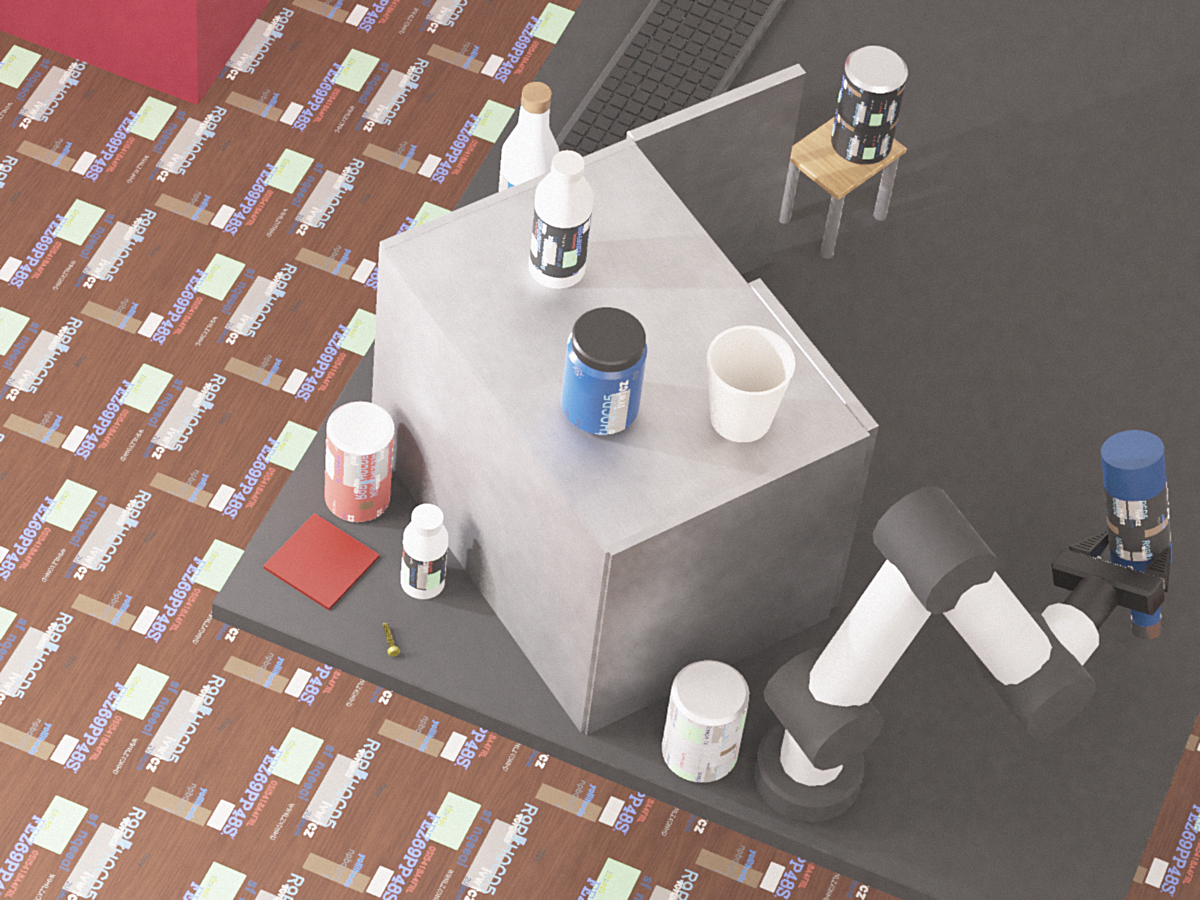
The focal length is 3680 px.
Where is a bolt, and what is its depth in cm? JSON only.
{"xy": [390, 640], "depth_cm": 362.7}
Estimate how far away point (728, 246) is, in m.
3.90
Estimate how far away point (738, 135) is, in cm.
374.8
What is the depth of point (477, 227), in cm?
357.0
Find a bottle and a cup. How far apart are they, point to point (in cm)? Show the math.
Bottle: at (561, 223), depth ~ 345.5 cm
Cup: at (747, 381), depth ~ 345.4 cm
Offset across the image ~ 22.9 cm
Depth offset = 345.5 - 345.4 = 0.1 cm
Straight-line distance = sqrt(offset across the image**2 + depth offset**2) = sqrt(22.9**2 + 0.1**2) = 22.9 cm
